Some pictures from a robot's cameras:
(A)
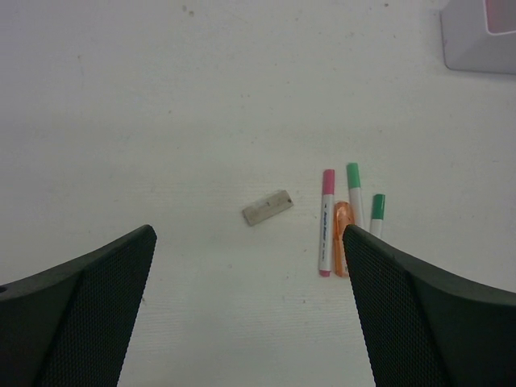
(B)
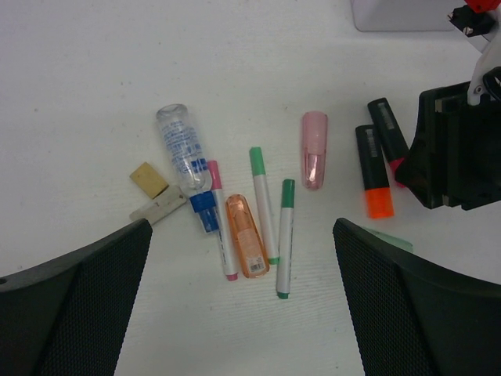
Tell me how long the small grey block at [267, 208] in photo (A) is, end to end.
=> 5.7cm
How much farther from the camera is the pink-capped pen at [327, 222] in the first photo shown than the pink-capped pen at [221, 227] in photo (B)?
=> 5.5cm
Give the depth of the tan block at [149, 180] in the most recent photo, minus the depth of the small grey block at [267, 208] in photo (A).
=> -5.3cm
